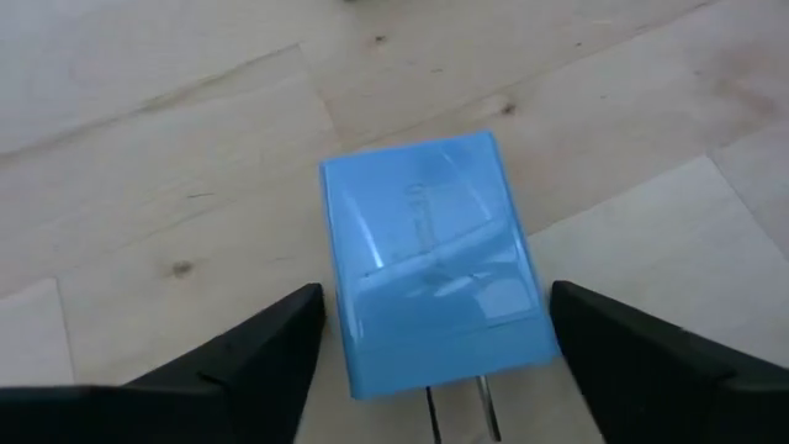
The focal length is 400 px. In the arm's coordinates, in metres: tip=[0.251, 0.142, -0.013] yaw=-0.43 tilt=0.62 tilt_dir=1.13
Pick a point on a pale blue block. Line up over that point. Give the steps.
Pale blue block: pixel (430, 284)
Spot straight below the gripper: (434, 296)
Gap right in the picture ~ -0.003 m
Gap up in the picture ~ 0.000 m
Picture right, in the arm's axes = (cos(yaw), sin(yaw)) = (cos(-0.43), sin(-0.43)) = (0.909, -0.417)
Picture up, in the arm's axes = (-sin(yaw), cos(yaw)) = (0.417, 0.909)
Move = gap right * picture right + gap up * picture up = -0.003 * (0.909, -0.417) + 0.000 * (0.417, 0.909) = (-0.003, 0.001) m
New position = tip + move = (0.251, 0.142) + (-0.003, 0.001) = (0.248, 0.143) m
Distance to move = sqrt((-0.003)**2 + 0.001**2) = 0.003 m
Lined up before moving (within 0.02 m)? 0.003 < 0.02, so yes
